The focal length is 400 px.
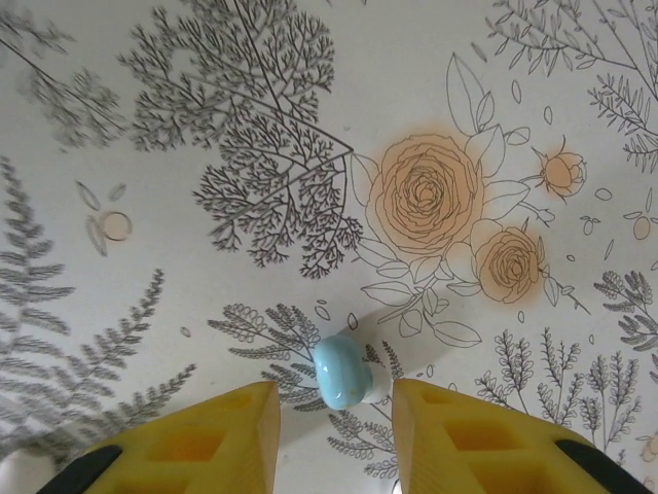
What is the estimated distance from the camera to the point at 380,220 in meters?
0.125

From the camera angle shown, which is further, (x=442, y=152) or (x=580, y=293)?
(x=580, y=293)

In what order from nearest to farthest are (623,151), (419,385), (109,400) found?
1. (419,385)
2. (109,400)
3. (623,151)

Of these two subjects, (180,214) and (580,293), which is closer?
(180,214)

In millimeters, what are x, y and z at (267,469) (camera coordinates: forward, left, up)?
(80, 13, -45)

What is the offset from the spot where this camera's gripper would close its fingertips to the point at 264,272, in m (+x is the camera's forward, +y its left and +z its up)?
(0.022, 0.021, 0.028)

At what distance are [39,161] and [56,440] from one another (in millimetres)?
72

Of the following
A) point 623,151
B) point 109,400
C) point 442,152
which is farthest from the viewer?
point 623,151

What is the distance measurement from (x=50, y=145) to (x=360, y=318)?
95mm

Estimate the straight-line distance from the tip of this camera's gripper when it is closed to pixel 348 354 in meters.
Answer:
0.022

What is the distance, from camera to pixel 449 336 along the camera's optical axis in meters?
0.137

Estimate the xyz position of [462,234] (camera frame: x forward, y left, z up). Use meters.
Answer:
(0.134, -0.043, 0.004)

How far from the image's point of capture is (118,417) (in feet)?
0.355

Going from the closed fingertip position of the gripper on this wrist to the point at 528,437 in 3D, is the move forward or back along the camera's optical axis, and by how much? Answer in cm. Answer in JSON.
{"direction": "back", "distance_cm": 3.0}

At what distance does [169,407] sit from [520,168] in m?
0.135

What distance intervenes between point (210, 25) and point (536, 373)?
15.9 centimetres

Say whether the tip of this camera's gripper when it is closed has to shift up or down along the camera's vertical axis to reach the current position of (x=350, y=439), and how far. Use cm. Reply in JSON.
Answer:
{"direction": "down", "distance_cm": 2.7}

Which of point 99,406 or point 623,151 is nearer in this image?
point 99,406

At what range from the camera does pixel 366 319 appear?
127 mm

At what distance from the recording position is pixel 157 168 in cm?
10.4

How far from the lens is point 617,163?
151mm

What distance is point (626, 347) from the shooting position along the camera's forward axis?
0.164 m

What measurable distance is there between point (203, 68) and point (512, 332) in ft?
0.436

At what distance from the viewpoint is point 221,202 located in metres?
0.110

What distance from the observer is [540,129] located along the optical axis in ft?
0.455

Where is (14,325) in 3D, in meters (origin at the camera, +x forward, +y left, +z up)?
(0.098, 0.079, -0.020)
